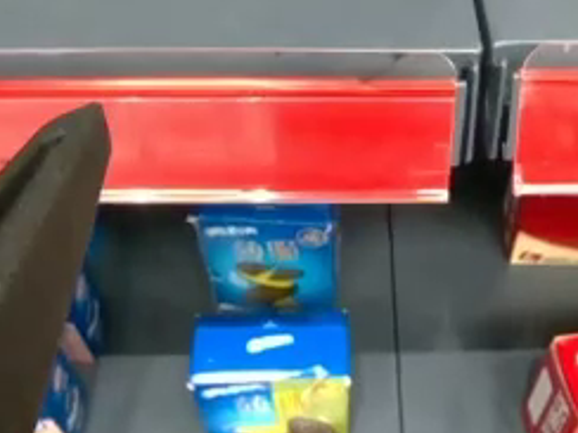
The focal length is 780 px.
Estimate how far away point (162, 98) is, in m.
0.23
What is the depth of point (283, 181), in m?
0.25
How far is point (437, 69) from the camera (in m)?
0.23
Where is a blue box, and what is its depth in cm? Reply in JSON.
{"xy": [268, 384], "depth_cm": 48.1}
